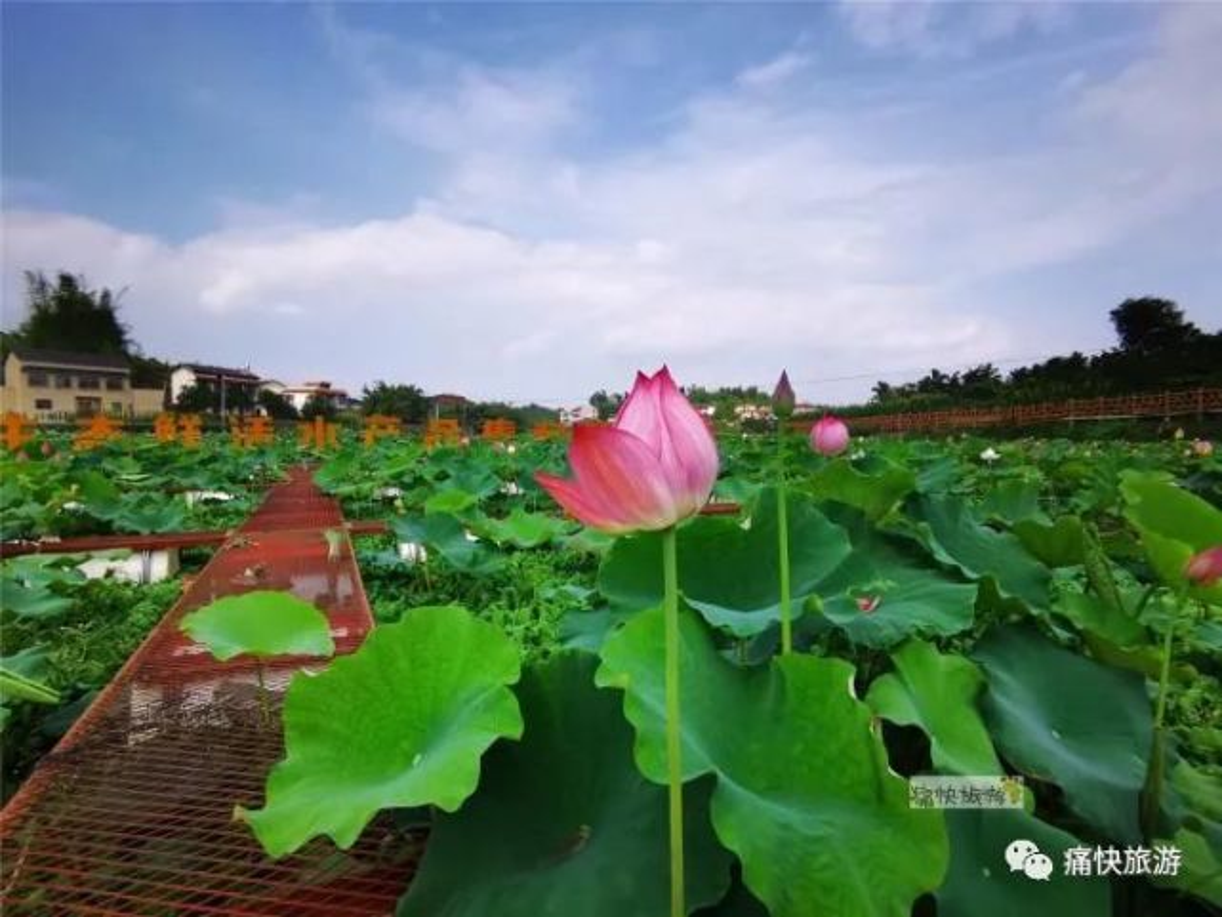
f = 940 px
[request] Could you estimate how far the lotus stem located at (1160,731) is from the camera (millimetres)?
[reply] Roughly 1406 mm
